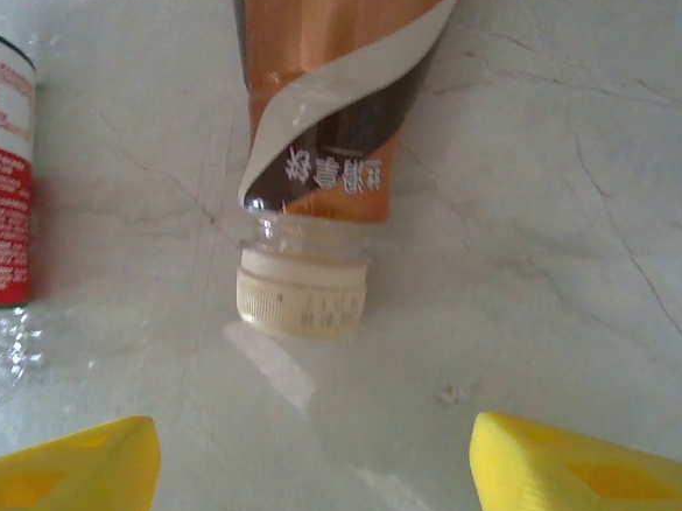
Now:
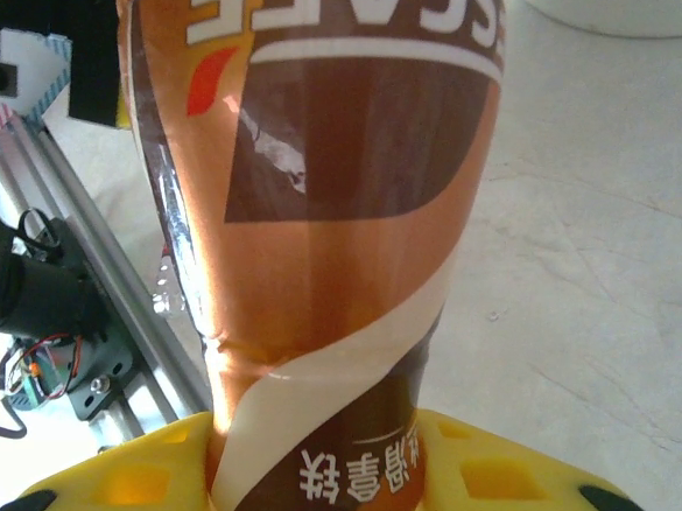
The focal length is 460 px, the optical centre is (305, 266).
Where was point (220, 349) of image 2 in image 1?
moved
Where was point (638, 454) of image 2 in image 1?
out of view
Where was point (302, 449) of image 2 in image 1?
moved
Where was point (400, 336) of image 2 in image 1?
moved
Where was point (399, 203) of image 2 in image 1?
moved
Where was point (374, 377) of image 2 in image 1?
moved
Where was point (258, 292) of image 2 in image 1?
moved
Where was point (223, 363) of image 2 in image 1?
moved
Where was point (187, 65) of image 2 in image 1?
moved
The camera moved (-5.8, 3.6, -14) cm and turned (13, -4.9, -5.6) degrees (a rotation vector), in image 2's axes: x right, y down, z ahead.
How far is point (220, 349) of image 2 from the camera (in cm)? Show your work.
In image 1: it moved, so can't triangulate
Estimated depth ≈ 6.2 cm
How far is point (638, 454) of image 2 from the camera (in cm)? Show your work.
In image 1: out of view, so can't triangulate
Estimated depth ≈ 20.0 cm
